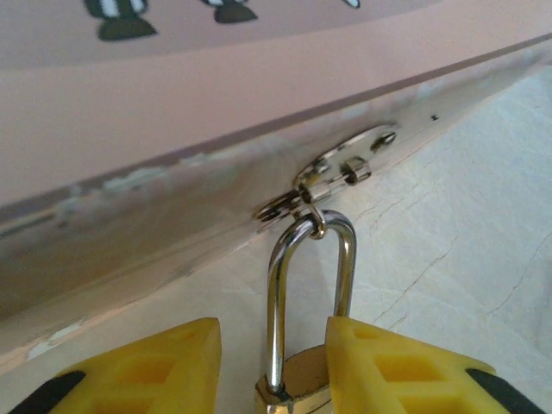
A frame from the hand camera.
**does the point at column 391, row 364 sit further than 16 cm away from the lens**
No

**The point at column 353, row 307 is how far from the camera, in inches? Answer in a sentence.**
The point at column 353, row 307 has a depth from the camera of 5.0 in.

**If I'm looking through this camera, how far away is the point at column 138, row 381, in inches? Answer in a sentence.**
Measured from the camera, the point at column 138, row 381 is 2.8 in away.

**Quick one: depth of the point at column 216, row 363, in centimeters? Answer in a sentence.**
Seen from the camera, the point at column 216, row 363 lies at a depth of 8.8 cm.

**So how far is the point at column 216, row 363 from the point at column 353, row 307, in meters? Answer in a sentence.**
Taking depth into account, the point at column 216, row 363 and the point at column 353, row 307 are 0.061 m apart.

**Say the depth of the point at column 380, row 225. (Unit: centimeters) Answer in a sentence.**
From where the picture was taken, the point at column 380, row 225 is about 14.8 cm away.

